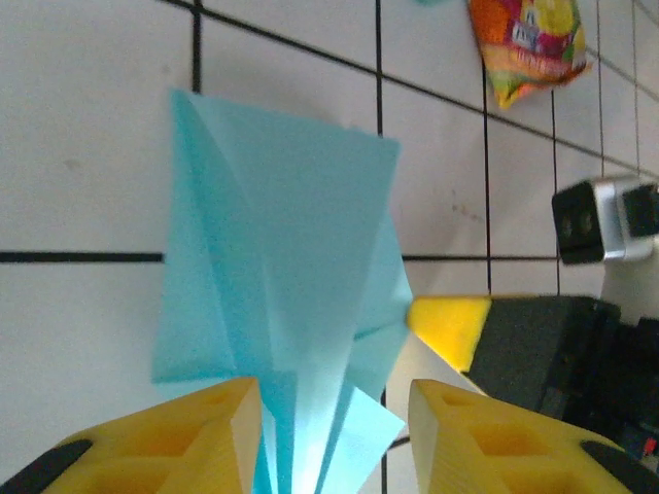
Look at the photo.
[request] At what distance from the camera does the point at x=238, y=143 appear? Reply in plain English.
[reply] Depth: 0.167 m.
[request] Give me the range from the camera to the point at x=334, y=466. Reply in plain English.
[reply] Around 0.169 m.
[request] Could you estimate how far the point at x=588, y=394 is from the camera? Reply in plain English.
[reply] About 0.169 m.
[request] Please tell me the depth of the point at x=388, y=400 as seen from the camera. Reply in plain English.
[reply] Roughly 0.218 m.
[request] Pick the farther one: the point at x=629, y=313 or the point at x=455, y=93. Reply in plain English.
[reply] The point at x=455, y=93 is further.
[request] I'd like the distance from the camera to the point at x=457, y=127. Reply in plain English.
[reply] Roughly 0.261 m.
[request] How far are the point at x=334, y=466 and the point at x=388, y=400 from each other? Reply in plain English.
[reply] ~0.058 m
